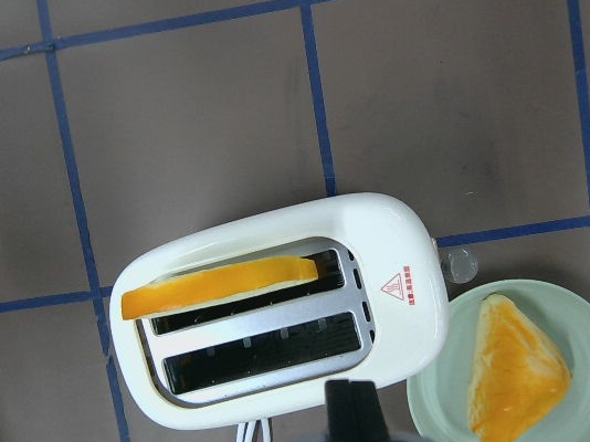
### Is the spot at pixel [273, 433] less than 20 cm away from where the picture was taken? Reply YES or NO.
NO

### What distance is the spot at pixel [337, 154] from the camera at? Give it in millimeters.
479

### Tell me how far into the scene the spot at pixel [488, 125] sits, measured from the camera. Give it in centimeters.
46

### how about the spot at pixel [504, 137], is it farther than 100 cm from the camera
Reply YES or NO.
NO

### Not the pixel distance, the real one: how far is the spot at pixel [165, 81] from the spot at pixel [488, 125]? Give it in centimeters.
30

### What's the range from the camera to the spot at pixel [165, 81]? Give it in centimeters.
49

